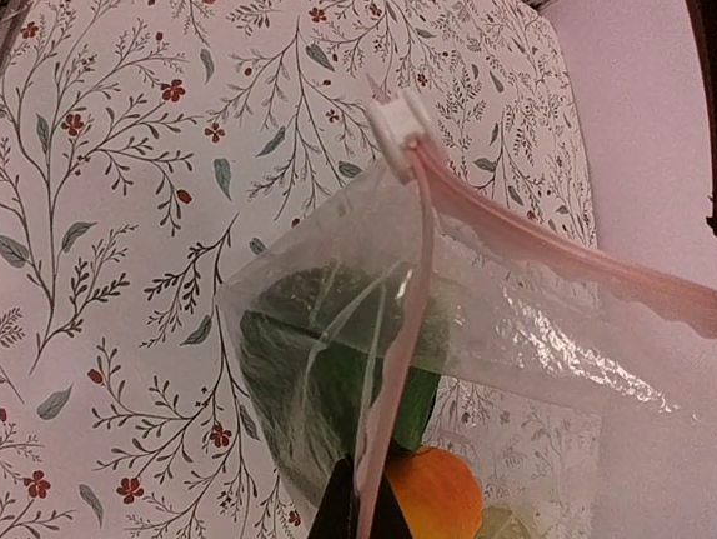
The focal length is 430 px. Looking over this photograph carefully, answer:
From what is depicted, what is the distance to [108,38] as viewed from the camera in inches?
9.63

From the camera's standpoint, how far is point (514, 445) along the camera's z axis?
41.0 centimetres

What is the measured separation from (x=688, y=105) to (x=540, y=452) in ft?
1.628

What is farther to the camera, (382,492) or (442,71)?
(442,71)

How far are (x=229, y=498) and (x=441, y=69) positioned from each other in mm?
449

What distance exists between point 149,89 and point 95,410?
0.222m

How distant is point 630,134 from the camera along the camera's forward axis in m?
0.518

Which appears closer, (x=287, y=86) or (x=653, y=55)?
(x=287, y=86)

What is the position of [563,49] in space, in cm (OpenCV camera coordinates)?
(35.5, -37.4, 60.4)

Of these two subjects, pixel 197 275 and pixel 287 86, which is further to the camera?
pixel 287 86

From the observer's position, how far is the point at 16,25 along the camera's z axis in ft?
0.676

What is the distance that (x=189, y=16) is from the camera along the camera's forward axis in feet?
0.921

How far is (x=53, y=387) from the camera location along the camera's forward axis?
208mm

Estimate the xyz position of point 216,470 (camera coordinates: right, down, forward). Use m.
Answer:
(-0.095, 0.137, 0.256)

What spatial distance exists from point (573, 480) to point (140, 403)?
1.719ft

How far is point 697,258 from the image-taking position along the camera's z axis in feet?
1.425

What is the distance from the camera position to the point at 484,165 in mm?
436
